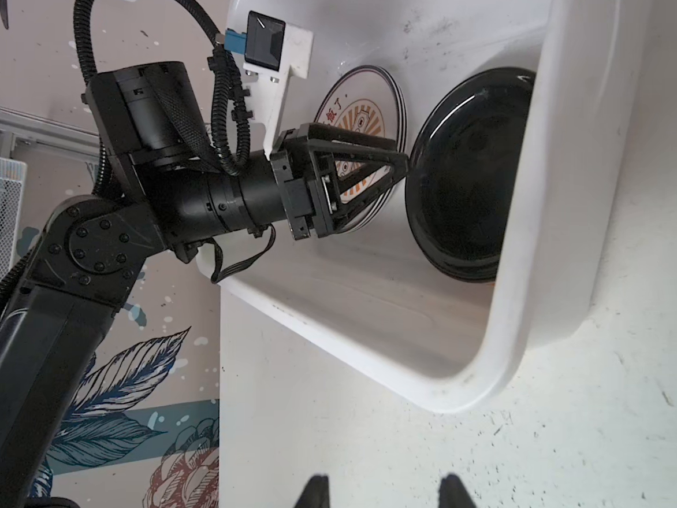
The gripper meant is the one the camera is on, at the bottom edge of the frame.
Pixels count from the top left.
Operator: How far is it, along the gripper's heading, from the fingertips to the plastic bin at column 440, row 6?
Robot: 381 millimetres.
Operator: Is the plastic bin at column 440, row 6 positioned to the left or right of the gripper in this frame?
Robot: Right.
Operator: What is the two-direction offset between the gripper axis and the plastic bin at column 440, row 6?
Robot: Right 61 millimetres, up 132 millimetres.
